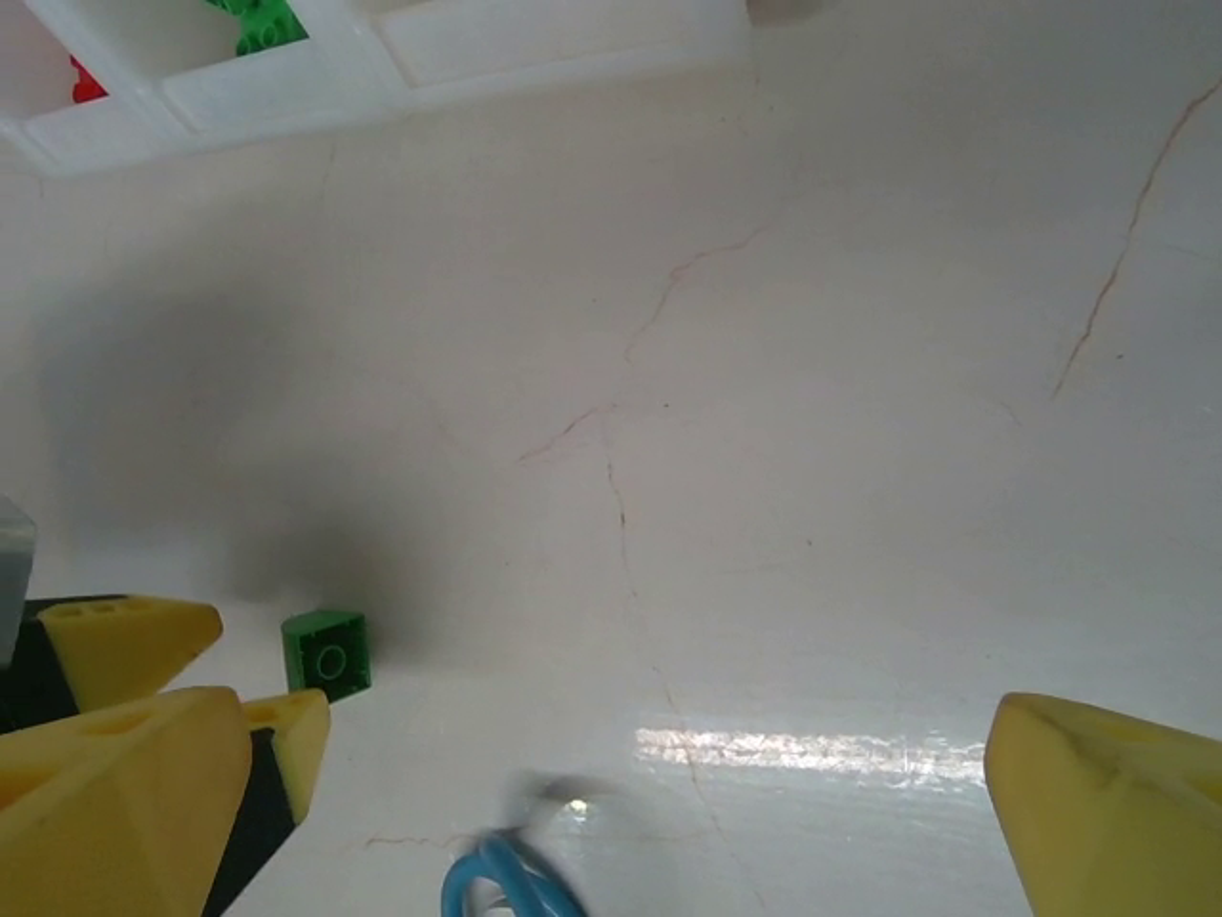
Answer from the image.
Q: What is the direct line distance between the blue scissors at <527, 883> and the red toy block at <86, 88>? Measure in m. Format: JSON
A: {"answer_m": 0.386}
